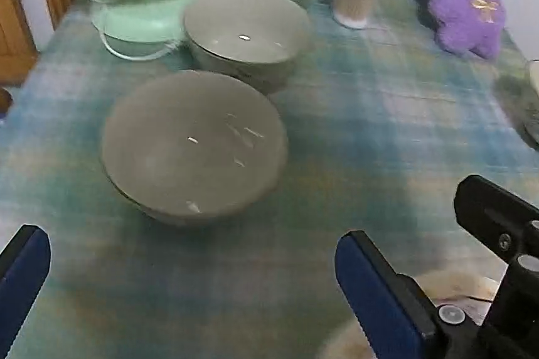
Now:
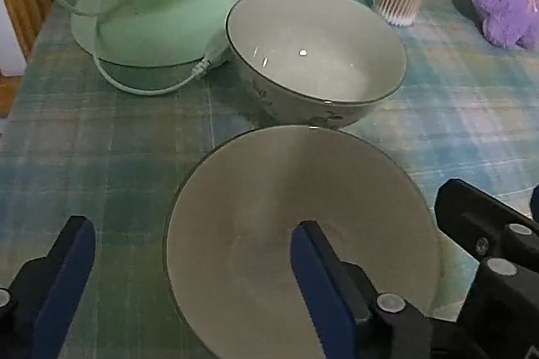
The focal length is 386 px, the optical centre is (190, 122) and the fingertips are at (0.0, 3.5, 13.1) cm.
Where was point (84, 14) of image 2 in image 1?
[97, 1]
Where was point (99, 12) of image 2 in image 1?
[110, 1]
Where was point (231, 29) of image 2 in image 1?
[187, 15]
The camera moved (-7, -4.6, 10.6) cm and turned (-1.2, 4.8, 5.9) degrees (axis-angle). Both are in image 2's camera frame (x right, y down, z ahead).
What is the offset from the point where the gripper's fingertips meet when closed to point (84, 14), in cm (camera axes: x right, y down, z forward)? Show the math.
In image 1: (97, 1)
Lens distortion: small
With the camera's turn undone = (97, 1) rotated by (1.2, -4.8, -5.9) degrees = (48, 1)
Disparity in x = 48 - 84 = -36 px
Pixels from centre = 48 - 190 = -142 px
Depth = (focal length * move right - pixels from centre * move ahead) / disparity = (386 * (-7) - (-142) * 10.6) / (-36) = (-2702 - (-1505.2)) / (-36) = -1196.8 / (-36) = 33.2 cm
Right of the camera ≈ -9.6 cm
Down from the camera ≈ -9.8 cm
Offset = (right, down, depth) - fingertips = (-9.6, -9.8, 33.2) - (0.0, 3.5, 13.1) = (-9.6, -13.3, 20.1) cm
Between the fingers? no
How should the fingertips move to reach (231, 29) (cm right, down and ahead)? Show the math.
In image 1: (187, 15)
Lens distortion: small
With the camera's turn undone = (187, 15) rotated by (1.2, -4.8, -5.9) degrees = (143, 8)
Disparity in x = 143 - 231 = -88 px
Pixels from centre = 143 - 190 = -47 px
Depth = (focal length * move right - pixels from centre * move ahead) / disparity = (386 * (-7) - (-47) * 10.6) / (-88) = (-2702 - (-498.2)) / (-88) = -2203.8 / (-88) = 25.0 cm
Right of the camera ≈ 2.7 cm
Down from the camera ≈ -6.2 cm
Offset = (right, down, depth) - fingertips = (2.7, -6.2, 25.0) - (0.0, 3.5, 13.1) = (2.7, -9.7, 11.9) cm
Between the fingers? no
